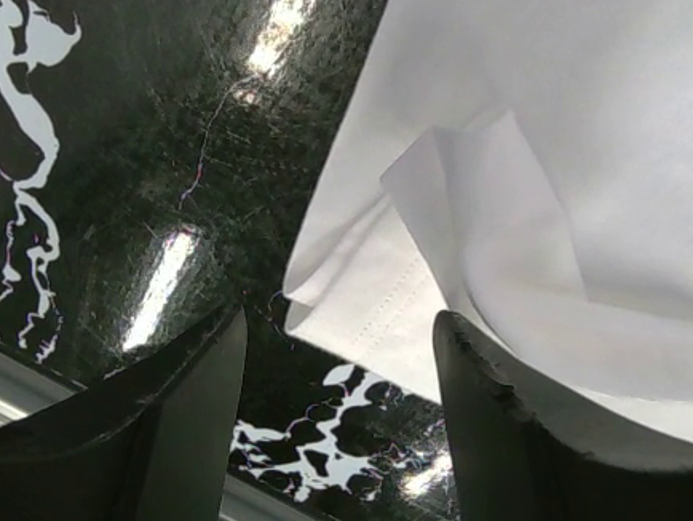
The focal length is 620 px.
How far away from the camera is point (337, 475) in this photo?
25.7 cm

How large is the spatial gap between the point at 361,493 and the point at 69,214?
6.23 inches

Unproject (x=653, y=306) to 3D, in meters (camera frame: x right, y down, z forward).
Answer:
(0.084, 0.012, 0.170)

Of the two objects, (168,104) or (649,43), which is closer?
(649,43)

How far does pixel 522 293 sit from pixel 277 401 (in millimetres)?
108

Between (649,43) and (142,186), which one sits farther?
(142,186)

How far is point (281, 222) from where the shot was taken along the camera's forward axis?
18.5 centimetres

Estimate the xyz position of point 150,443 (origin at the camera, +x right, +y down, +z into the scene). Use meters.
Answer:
(-0.025, 0.023, 0.079)

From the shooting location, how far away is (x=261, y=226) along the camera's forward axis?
0.188 m

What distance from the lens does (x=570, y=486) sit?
66mm

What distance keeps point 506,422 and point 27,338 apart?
218 millimetres

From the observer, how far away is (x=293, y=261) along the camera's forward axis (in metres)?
0.188

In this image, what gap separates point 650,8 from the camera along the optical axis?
128 mm

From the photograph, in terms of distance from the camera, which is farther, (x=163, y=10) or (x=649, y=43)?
(x=163, y=10)

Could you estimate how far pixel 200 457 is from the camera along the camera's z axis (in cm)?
10.7

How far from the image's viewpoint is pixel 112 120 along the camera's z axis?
17.7 cm

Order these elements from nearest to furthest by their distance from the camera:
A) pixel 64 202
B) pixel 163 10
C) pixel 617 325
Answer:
1. pixel 163 10
2. pixel 617 325
3. pixel 64 202

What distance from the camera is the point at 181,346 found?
0.115 m

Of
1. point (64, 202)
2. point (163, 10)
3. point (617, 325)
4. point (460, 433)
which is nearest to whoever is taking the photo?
point (460, 433)

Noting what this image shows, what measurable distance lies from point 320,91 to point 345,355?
8.9 cm

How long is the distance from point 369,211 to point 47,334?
150 millimetres

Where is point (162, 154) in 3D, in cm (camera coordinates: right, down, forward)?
(-5.4, -3.1, 18.0)

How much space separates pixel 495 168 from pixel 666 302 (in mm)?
62
